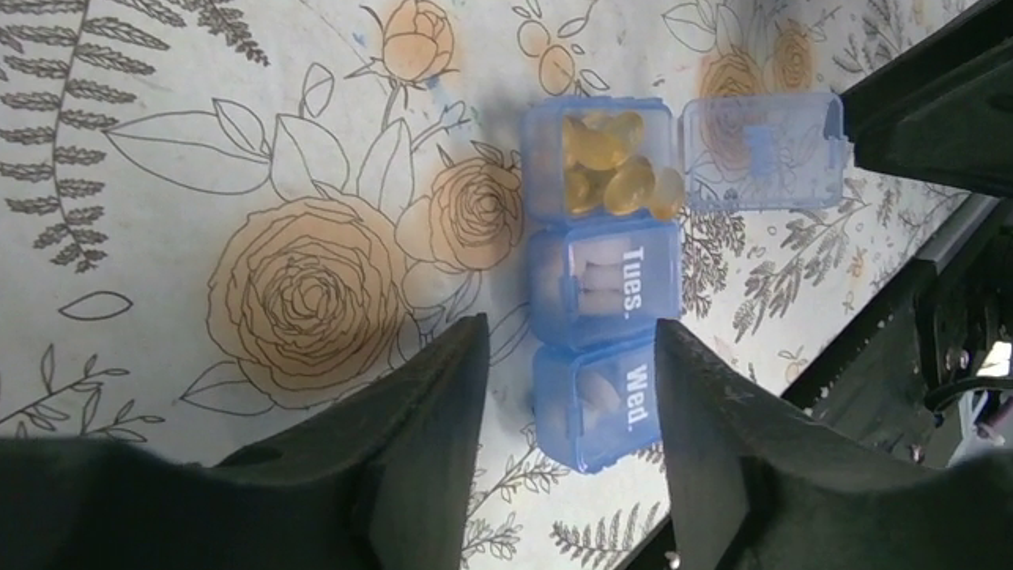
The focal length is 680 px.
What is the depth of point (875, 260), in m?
0.305
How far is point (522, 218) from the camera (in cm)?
16.5
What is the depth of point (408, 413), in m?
0.090
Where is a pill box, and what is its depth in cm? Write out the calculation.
Pixel: (596, 405)
Edges: (591, 351), (600, 467)
Span in pixels = sqrt((600 - 591)**2 + (467 - 351)**2) = 116 px
True span ~ 2.8 cm
Distance from the camera = focal length * true span / span in pixels = 680 * 2.8 / 116 = 16.4 cm
